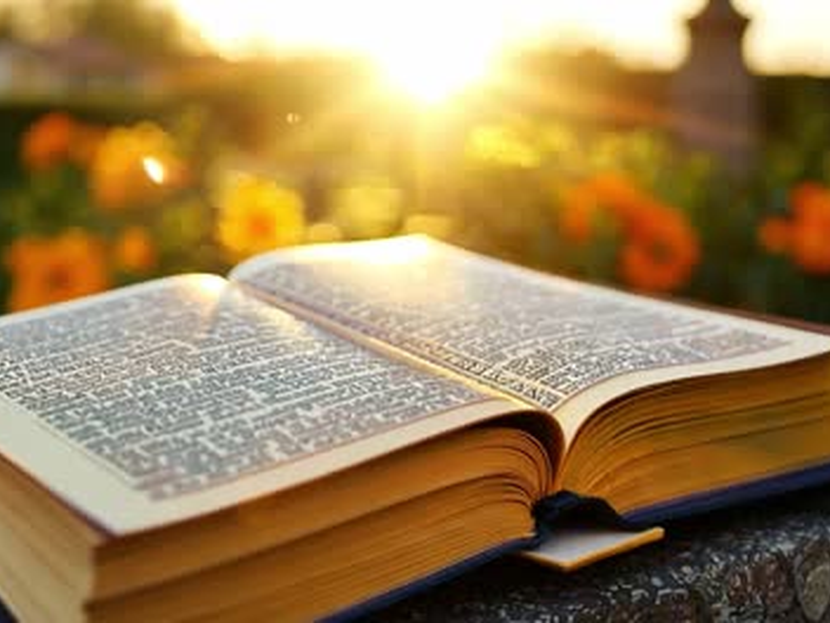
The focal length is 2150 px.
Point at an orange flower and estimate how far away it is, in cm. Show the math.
Pixel: (640, 230)
Edges: (571, 189), (692, 272)
Size in the image = √((692 − 571)² + (272 − 189)²) = 147 px
Real size ≈ 8.5 cm
Depth = focal length × real size / size in the image = 2150 × 8.5 / 147 = 124.3 cm
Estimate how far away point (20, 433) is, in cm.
70.2
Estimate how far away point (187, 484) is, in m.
0.680
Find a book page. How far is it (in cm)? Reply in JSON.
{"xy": [175, 399], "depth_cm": 71.5}
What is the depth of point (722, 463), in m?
0.758
